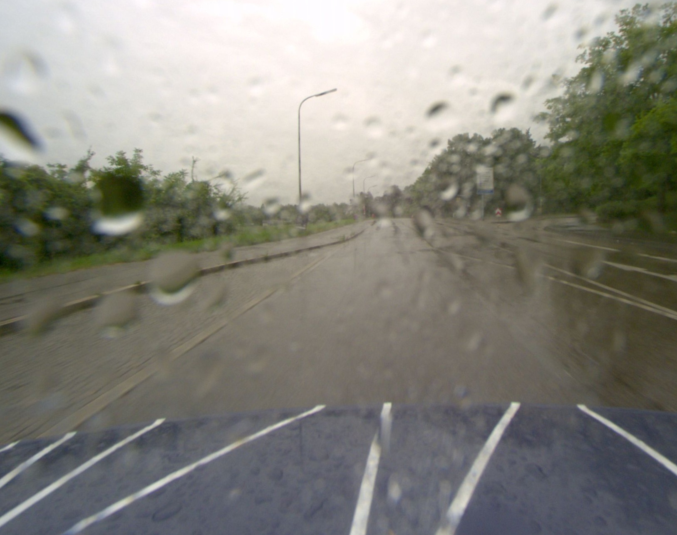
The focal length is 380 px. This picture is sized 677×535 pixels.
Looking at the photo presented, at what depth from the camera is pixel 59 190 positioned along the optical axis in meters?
15.4

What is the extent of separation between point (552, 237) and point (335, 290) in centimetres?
1240

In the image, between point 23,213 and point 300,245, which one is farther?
point 300,245

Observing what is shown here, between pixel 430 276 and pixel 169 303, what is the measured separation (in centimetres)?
548

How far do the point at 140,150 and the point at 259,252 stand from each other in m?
18.7

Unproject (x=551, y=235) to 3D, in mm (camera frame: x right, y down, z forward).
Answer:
(10296, -1508, 16997)

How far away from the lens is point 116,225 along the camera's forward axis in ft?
57.2

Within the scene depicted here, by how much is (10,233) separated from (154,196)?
22.9 feet

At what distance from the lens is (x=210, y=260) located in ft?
44.0

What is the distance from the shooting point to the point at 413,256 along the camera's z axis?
12327 mm

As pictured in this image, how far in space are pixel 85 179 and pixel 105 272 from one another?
8448 mm

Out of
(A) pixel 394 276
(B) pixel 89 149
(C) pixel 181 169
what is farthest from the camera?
(C) pixel 181 169

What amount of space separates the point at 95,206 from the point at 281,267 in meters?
8.59

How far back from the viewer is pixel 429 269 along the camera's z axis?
939 cm

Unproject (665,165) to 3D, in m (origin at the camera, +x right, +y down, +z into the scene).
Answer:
(15.79, -4.80, 15.79)

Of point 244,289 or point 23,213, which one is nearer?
point 244,289

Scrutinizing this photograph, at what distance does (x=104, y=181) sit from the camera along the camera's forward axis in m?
25.0

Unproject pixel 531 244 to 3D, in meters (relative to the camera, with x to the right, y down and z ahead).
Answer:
(7.55, -0.86, 13.84)

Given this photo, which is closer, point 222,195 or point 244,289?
point 244,289

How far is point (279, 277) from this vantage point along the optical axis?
1034 centimetres

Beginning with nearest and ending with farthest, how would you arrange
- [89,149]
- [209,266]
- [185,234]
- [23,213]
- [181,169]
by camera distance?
[209,266] → [23,213] → [89,149] → [185,234] → [181,169]

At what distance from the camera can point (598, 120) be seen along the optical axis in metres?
19.0

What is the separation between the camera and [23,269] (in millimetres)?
14959
